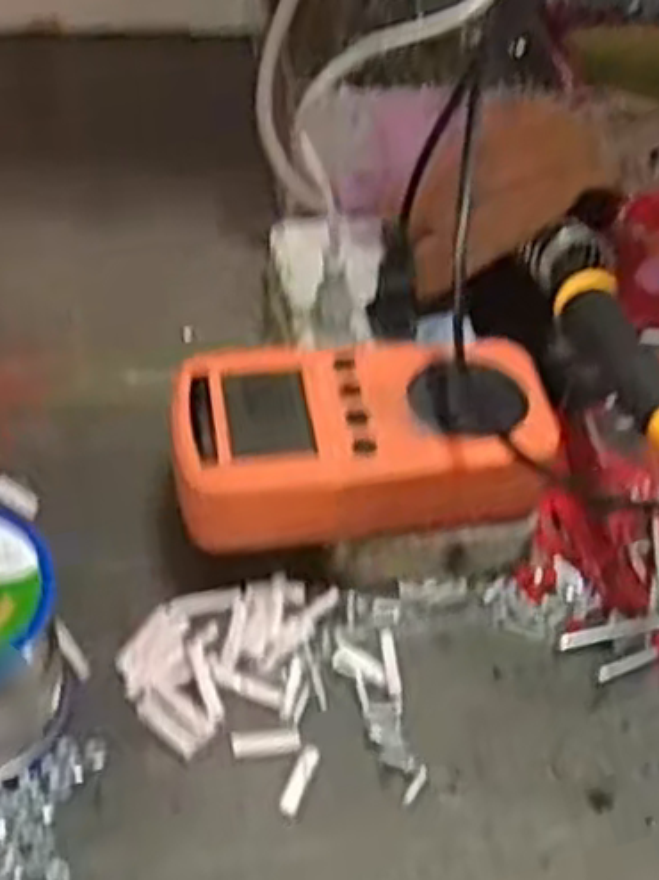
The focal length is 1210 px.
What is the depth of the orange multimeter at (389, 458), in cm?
41.9
